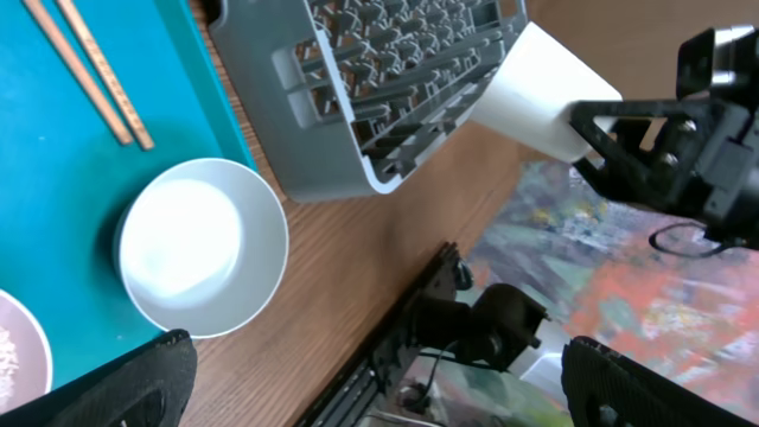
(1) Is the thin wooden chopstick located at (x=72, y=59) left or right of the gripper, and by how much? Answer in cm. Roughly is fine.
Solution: 18 cm to the left
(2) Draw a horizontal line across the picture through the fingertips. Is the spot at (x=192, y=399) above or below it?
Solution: below
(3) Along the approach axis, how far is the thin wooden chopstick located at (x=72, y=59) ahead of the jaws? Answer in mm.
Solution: 175 mm
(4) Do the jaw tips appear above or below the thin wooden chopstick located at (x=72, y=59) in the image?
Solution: below
